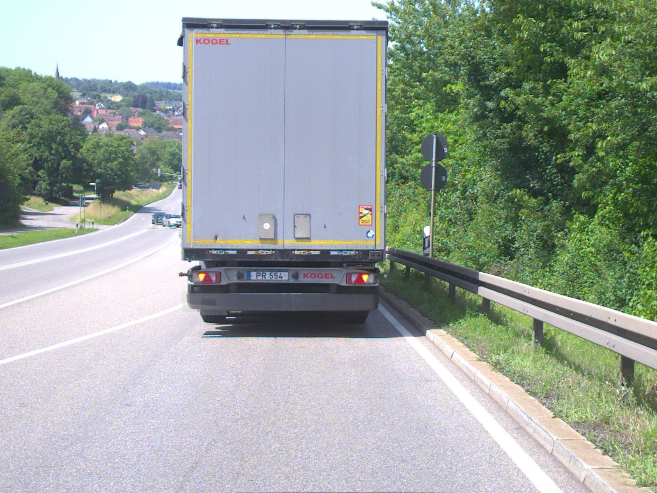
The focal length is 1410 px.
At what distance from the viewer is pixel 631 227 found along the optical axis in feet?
72.0

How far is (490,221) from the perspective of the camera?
33671 millimetres

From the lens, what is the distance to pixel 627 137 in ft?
64.7

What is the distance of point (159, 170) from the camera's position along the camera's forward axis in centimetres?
1727

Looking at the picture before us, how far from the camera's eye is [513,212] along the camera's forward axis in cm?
3304

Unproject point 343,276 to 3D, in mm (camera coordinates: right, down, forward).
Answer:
(183, 377, 17619)

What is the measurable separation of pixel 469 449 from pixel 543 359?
14.4 ft

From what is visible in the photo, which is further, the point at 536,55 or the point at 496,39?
the point at 496,39

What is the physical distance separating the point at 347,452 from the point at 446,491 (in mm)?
1404

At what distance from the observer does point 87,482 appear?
8180mm

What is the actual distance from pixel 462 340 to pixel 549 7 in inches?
386

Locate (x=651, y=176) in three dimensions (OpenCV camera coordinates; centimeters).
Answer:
(519, -111, 2254)

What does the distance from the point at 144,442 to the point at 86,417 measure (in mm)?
1351

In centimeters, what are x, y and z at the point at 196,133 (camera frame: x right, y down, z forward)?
(-160, -135, 1696)

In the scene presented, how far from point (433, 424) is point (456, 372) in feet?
11.3

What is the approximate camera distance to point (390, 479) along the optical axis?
8278 mm

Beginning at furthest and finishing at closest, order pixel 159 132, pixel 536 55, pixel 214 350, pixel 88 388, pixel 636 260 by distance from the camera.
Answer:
1. pixel 536 55
2. pixel 636 260
3. pixel 159 132
4. pixel 214 350
5. pixel 88 388

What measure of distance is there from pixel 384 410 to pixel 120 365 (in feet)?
13.1

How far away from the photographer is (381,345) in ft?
55.5

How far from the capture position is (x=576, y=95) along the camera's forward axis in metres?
24.9

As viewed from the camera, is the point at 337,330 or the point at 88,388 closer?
the point at 88,388

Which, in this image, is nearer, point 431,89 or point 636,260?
point 636,260

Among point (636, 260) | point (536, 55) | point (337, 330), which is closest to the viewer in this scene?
point (337, 330)
